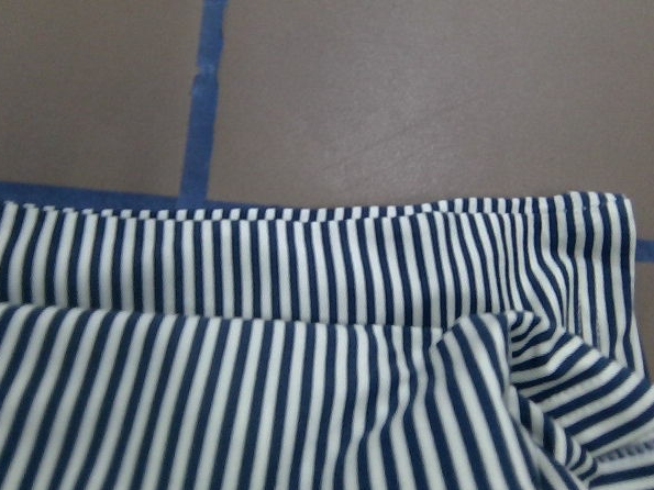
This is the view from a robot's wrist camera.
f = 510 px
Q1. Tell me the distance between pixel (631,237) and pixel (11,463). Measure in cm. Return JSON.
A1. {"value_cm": 21.2}

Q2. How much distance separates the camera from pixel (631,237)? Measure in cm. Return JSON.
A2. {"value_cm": 19.0}

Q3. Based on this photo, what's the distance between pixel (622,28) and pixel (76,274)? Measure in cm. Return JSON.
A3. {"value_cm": 26.8}

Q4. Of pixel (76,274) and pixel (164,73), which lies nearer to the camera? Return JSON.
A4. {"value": "pixel (76,274)"}

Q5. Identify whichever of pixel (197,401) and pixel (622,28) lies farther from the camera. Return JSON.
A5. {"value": "pixel (622,28)"}

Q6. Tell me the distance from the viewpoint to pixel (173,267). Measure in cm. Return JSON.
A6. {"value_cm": 16.5}

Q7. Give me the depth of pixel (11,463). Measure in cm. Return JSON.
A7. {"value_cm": 12.9}

